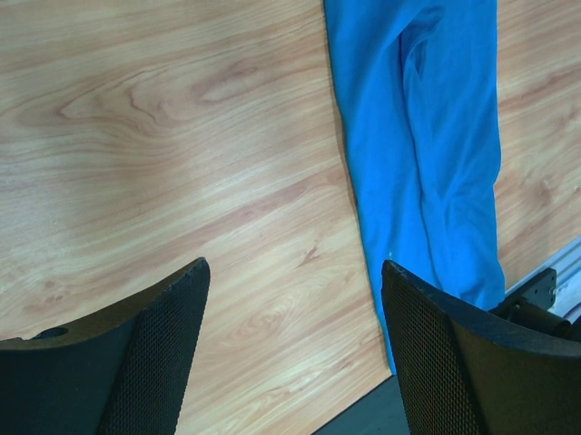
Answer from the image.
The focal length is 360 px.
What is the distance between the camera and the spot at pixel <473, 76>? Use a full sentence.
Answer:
The depth of the spot at pixel <473, 76> is 34.0 cm.
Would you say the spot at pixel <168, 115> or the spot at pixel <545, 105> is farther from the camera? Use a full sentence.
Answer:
In this photo, of the spot at pixel <168, 115> and the spot at pixel <545, 105>, the more distant one is the spot at pixel <545, 105>.
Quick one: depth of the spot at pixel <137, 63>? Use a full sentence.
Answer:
The distance from the camera to the spot at pixel <137, 63> comes out to 21.8 cm.
